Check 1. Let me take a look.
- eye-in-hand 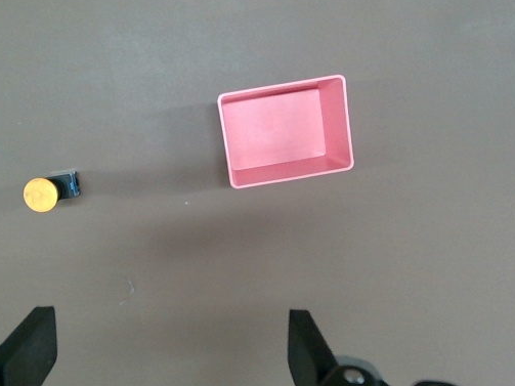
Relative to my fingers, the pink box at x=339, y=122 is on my right.
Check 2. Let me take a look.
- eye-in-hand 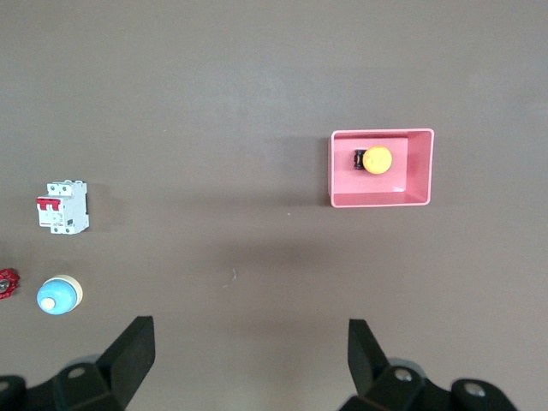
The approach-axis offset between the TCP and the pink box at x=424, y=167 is 328 mm.
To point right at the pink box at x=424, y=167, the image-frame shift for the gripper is up.
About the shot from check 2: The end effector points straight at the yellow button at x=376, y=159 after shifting 152 mm right and 90 mm up.
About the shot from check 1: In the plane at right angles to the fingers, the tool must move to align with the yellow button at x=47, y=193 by 159 mm left and 8 mm up.
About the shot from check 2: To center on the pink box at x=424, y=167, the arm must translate right.
